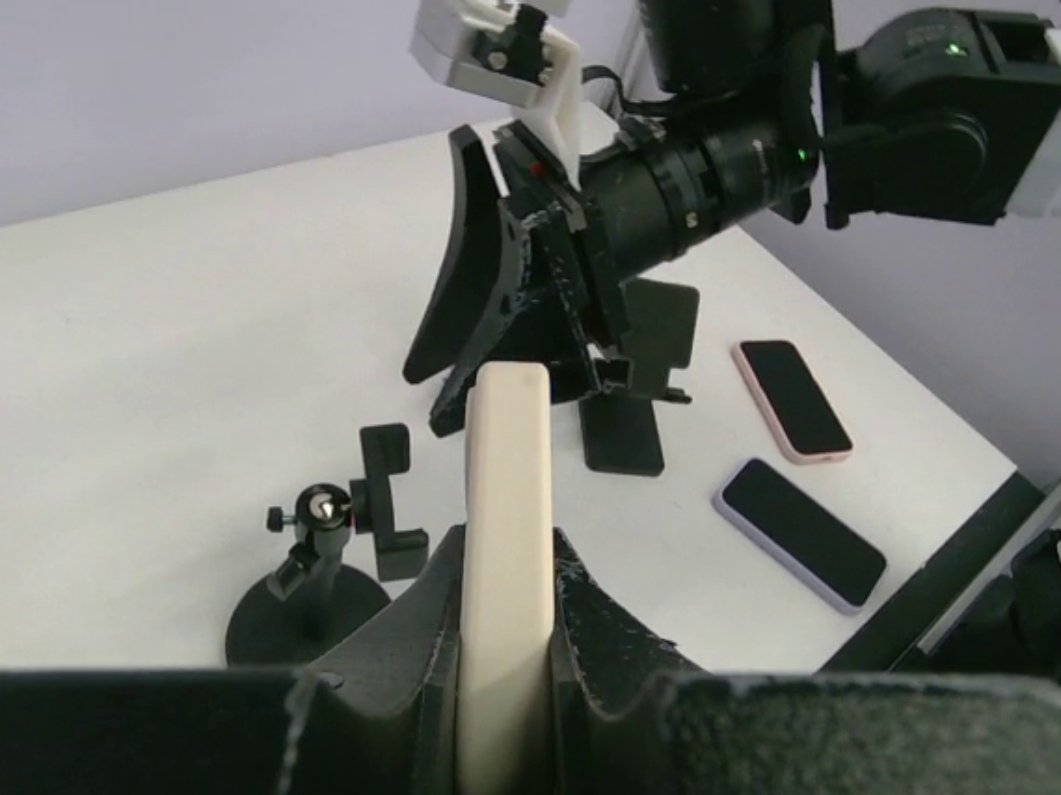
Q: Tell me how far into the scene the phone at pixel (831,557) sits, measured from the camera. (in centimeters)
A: 61.7
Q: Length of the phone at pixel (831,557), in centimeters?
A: 14.6
